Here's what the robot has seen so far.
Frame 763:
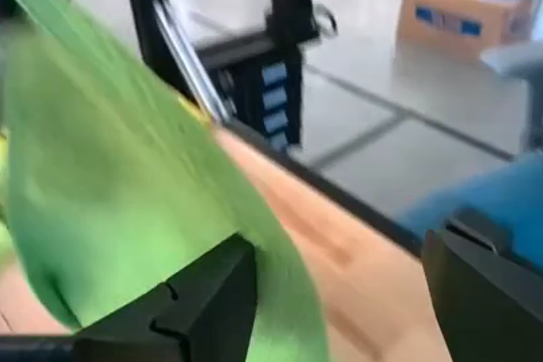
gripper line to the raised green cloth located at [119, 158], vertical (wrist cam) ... up: 21 millimeters
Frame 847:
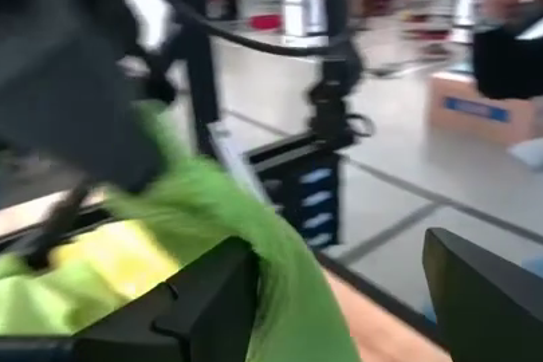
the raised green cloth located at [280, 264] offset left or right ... left: 17 millimeters
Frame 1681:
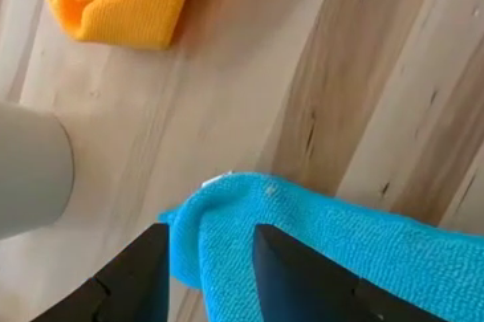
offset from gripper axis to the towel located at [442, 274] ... right: 83 millimeters, then down: 31 millimeters
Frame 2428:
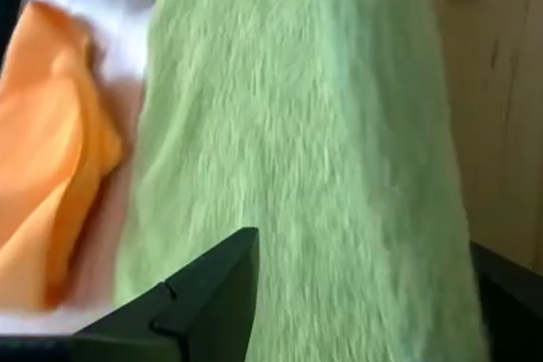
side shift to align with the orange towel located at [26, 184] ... left: 180 millimeters
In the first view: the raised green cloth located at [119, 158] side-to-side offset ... left: 59 millimeters
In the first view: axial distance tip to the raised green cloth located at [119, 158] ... 9 millimeters
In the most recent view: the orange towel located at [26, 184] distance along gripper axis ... 142 millimeters
